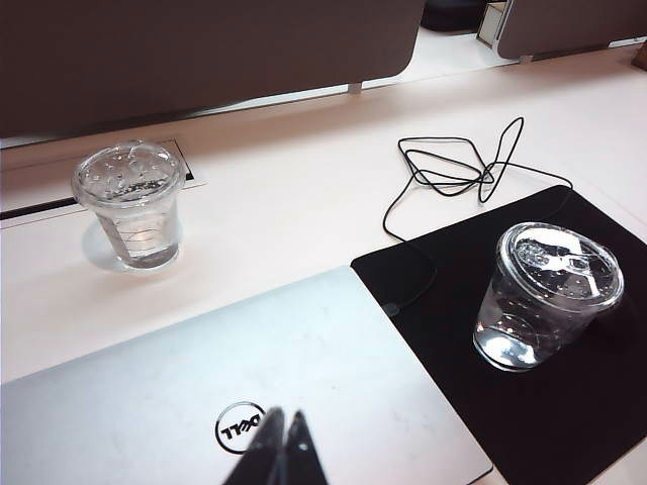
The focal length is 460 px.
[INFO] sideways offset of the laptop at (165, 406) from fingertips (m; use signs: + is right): -0.12
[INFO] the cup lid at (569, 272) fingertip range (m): 0.33
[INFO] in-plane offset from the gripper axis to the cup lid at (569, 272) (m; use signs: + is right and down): [0.19, 0.12]
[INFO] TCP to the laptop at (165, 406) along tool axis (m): 0.19
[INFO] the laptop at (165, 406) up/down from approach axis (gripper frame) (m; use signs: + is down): 0.21
